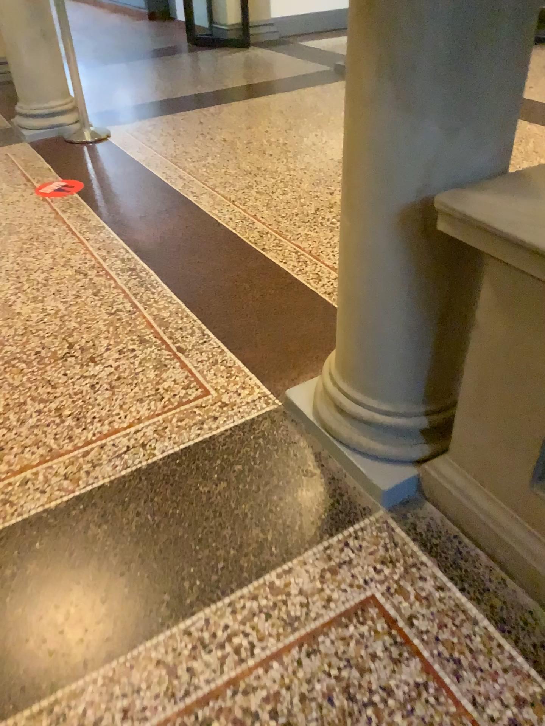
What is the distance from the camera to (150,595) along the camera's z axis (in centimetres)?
152

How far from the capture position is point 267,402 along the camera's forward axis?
208 centimetres

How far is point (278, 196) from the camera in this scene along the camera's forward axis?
11.8ft

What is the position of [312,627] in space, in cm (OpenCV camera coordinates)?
(10, 65, 144)

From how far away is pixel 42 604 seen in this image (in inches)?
59.3

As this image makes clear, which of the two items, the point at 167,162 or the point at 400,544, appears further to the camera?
the point at 167,162

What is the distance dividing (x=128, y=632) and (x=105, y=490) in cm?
47

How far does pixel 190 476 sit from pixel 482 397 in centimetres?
89

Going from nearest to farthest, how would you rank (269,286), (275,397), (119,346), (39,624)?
(39,624) < (275,397) < (119,346) < (269,286)

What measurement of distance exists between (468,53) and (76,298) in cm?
204

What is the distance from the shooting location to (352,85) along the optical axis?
4.29 ft

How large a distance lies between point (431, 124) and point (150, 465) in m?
1.25

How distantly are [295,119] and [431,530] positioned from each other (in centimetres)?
397

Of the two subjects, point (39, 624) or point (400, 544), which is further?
point (400, 544)

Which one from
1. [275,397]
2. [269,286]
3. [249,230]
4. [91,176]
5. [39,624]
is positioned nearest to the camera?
[39,624]

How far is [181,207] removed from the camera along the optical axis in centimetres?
354

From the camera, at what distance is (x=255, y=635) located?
1.42 meters

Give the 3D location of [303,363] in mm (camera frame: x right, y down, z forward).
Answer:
(122, 29, 2254)

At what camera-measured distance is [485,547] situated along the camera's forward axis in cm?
153

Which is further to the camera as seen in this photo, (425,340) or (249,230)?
(249,230)

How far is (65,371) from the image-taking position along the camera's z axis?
2277mm

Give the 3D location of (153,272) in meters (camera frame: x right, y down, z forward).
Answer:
(-0.57, -0.40, 2.89)

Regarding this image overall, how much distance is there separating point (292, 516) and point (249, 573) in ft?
0.70
